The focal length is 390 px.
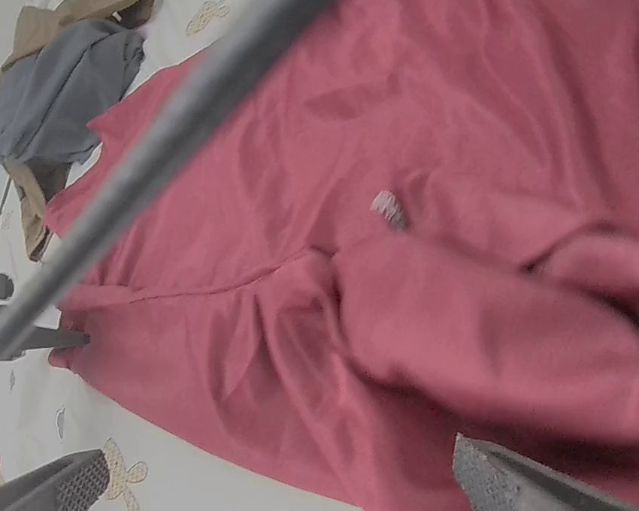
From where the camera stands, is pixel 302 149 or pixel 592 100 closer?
pixel 592 100

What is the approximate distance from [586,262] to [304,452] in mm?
159

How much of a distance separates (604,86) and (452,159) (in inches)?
3.19

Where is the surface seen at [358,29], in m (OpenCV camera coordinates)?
(0.028, -0.149, 0.238)

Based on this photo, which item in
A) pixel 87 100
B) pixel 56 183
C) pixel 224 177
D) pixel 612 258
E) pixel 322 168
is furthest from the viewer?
pixel 56 183

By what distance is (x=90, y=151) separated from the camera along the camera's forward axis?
515 mm

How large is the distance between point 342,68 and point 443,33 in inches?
2.63

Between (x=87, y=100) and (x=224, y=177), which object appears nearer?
(x=224, y=177)

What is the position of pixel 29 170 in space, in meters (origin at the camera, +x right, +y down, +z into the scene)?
(-0.455, -0.139, 0.510)

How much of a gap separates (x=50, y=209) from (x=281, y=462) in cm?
42.7

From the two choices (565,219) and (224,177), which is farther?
(224,177)

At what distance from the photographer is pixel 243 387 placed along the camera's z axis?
0.220m

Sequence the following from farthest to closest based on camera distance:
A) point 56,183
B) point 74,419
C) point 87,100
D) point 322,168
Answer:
point 56,183 → point 87,100 → point 74,419 → point 322,168

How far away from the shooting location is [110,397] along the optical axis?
1.010 feet

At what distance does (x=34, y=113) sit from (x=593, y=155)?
0.610 m

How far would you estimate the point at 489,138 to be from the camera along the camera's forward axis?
176 mm

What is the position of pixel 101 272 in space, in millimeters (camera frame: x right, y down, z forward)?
(-220, 17, 356)

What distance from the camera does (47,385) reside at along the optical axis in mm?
412

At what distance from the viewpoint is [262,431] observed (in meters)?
0.207

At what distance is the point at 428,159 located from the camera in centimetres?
19.4

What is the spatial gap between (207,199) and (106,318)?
17.2 cm

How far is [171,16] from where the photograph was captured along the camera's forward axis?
48.5 cm

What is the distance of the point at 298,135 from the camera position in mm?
255
